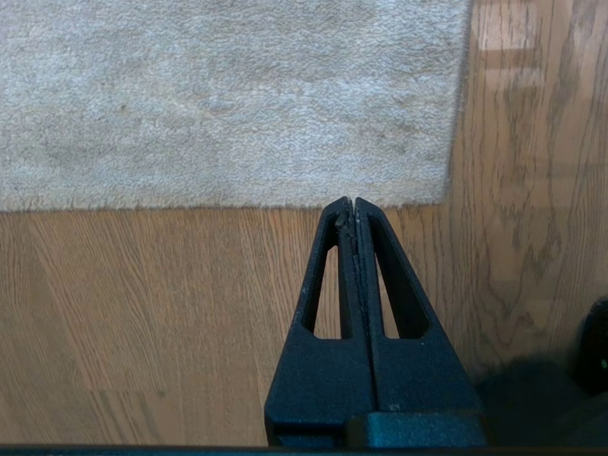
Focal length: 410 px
distance from camera to the point at (14, 133) (metres):
0.45
distance from camera to the point at (61, 46) (metres):
0.41
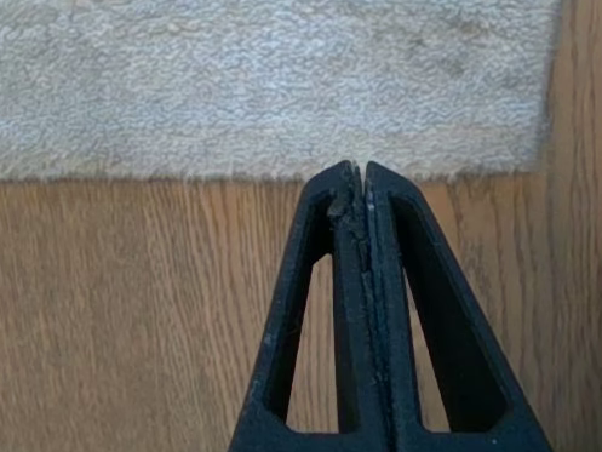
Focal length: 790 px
distance from camera to the point at (542, 97) (metres):
0.44
distance from camera to the point at (110, 383) (metres):
0.54
